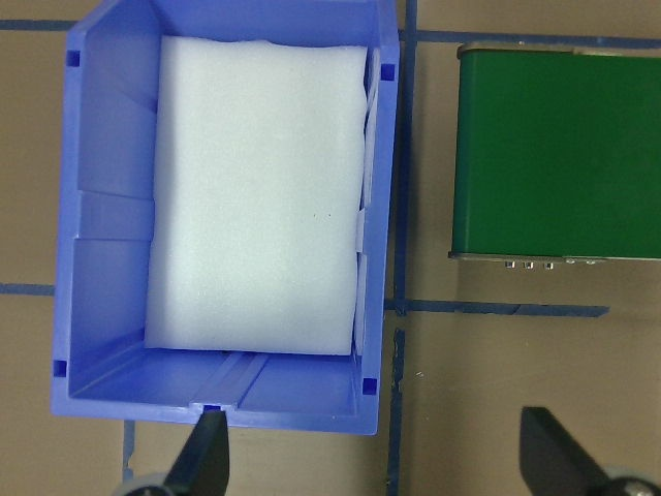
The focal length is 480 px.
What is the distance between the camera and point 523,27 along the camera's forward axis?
0.413 meters

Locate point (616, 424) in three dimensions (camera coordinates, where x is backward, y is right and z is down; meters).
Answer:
(-0.416, 0.246, 0.154)

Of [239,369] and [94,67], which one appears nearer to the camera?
[94,67]

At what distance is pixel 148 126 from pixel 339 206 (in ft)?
0.535

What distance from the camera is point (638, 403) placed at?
0.415m

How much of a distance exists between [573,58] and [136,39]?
1.039 feet

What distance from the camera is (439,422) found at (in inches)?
16.54

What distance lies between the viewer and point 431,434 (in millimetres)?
421

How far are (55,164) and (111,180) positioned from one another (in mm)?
140

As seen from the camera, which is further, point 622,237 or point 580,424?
point 580,424

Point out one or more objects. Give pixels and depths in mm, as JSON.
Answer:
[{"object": "blue bin", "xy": [102, 206], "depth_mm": 316}]

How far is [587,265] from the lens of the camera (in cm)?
41.4

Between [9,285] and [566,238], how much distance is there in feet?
1.537

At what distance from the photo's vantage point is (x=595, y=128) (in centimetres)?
34.3

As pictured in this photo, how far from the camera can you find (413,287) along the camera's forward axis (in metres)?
0.418

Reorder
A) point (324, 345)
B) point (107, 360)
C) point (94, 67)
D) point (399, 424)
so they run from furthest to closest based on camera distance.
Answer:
point (399, 424)
point (324, 345)
point (107, 360)
point (94, 67)

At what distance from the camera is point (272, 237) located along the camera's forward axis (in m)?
0.388

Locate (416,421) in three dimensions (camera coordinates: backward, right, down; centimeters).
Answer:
(-42.1, 7.2, 15.2)
